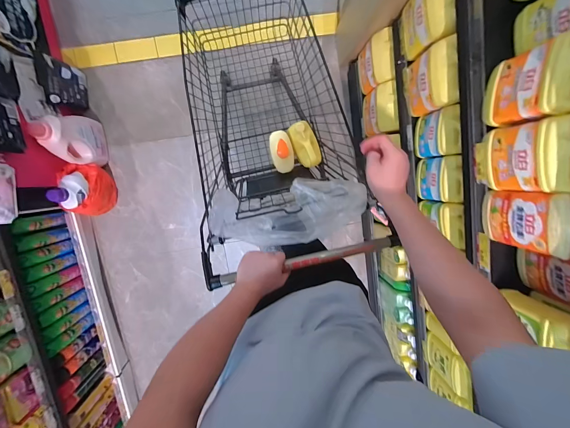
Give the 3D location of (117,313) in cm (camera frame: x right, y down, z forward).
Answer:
(-90.7, 53.7, 142.7)

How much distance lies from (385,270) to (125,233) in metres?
1.328

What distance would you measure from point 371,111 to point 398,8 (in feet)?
1.178

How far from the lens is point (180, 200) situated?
1430 mm

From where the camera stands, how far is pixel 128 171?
53.95 inches

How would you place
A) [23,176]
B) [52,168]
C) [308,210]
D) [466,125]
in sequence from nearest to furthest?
[308,210], [466,125], [23,176], [52,168]

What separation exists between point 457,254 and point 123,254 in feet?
4.943

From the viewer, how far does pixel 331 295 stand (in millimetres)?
573

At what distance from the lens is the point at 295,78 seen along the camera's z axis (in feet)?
3.183

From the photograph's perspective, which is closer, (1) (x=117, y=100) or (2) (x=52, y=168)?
(2) (x=52, y=168)

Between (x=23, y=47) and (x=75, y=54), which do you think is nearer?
(x=23, y=47)

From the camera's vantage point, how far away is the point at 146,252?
56.46 inches

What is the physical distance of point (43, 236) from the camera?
3.531ft

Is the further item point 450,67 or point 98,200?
point 98,200

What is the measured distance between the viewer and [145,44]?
130.5 cm

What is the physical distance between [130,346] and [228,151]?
1.212 meters

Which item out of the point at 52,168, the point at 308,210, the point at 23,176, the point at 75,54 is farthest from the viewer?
the point at 75,54

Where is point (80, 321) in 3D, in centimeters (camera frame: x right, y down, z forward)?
(-92.4, 48.6, 119.4)

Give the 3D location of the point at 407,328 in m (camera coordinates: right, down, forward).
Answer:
(0.546, 0.511, 1.180)

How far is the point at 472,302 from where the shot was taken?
0.389 meters

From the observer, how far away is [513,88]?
1.864ft

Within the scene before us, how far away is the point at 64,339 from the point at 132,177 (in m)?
0.778

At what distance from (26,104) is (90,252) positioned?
683 millimetres
